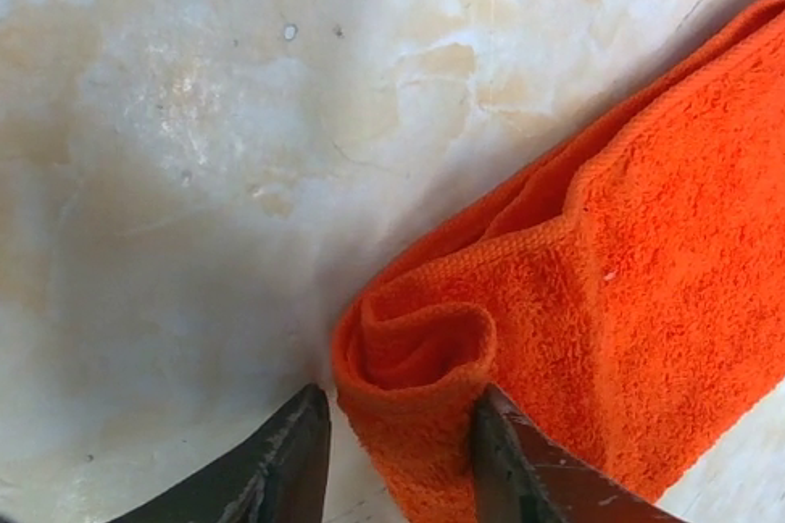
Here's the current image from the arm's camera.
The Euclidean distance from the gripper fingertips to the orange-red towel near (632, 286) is 7.5 centimeters.
